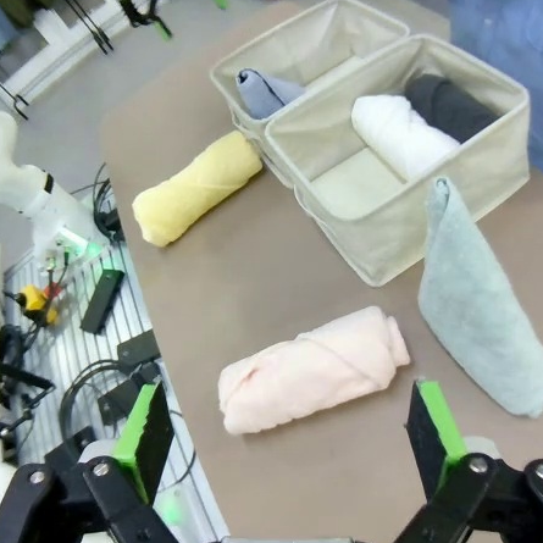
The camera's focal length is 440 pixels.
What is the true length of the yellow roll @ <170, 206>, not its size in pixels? about 21.5 cm
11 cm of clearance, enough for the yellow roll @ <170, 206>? yep
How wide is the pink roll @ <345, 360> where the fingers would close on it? about 8.3 cm
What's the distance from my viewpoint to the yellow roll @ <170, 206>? about 67.4 cm
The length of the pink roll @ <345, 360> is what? about 21.3 cm
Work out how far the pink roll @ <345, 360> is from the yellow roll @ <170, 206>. about 38.4 cm
